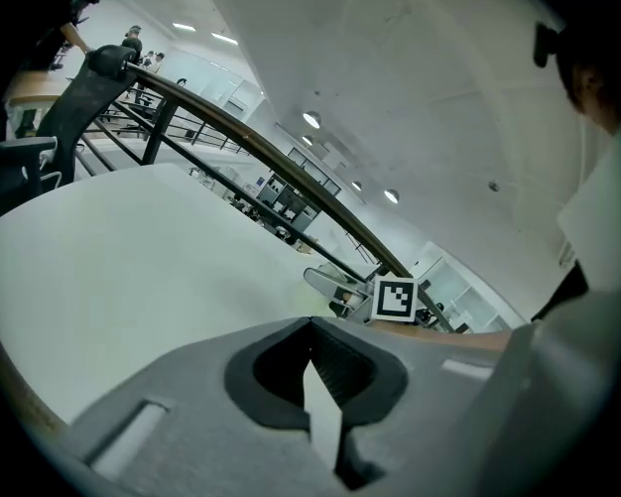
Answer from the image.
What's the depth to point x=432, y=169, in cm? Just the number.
277.6
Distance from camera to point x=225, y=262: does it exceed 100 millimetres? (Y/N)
Y
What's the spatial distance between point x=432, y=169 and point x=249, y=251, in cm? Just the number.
437.5
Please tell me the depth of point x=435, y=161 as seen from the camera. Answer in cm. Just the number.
250.2
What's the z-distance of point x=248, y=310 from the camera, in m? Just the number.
0.268
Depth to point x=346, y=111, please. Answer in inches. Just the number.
125.1
